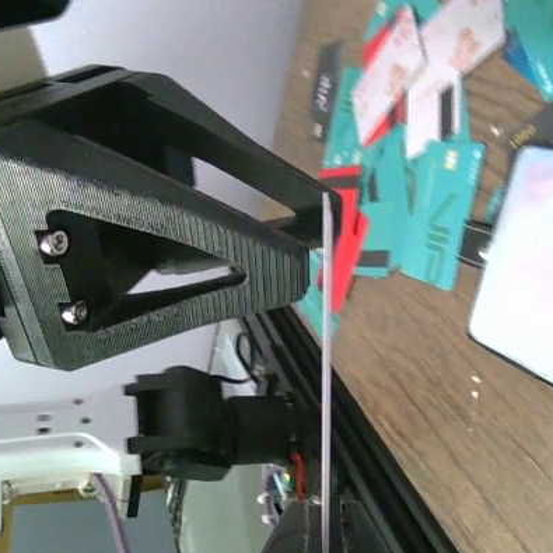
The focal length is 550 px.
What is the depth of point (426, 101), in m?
0.354
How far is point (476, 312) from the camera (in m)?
0.281
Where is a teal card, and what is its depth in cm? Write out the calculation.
Position in the image: (450, 167)
Edges: (424, 282), (454, 143)
Size in the image = sqrt((454 - 424)**2 + (282 - 143)**2) = 142 px
Physical size ~ 8.5 cm
Distance = focal length * physical size / size in the image = 550 * 8.5 / 142 = 32.9 cm
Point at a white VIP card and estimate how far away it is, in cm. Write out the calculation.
Position in the image: (399, 59)
Edges: (358, 131), (416, 29)
Size in the image = sqrt((416 - 358)**2 + (131 - 29)**2) = 117 px
Physical size ~ 8.4 cm
Distance = focal length * physical size / size in the image = 550 * 8.4 / 117 = 39.5 cm
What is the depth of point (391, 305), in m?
0.386
